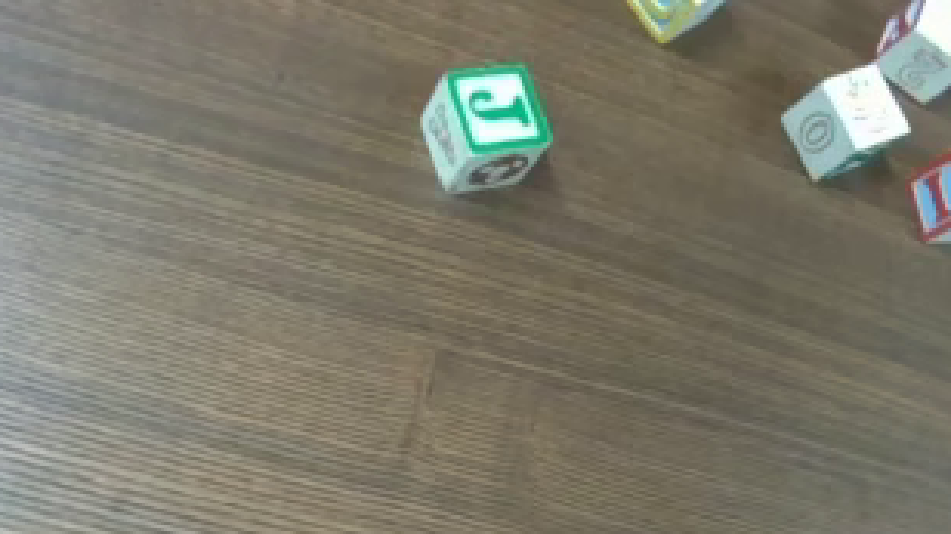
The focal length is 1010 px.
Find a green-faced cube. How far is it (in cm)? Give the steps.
Pixel: (489, 140)
Endpoints: (465, 68), (505, 188)
Span in pixels = √((505 − 465)² + (188 − 68)²) = 126 px
Real span ≈ 4.1 cm
Distance from the camera = focal length × real span ÷ span in pixels = 1010 × 4.1 ÷ 126 = 32.9 cm
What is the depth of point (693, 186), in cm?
37.7
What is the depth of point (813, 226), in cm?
39.3
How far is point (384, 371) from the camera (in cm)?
31.6
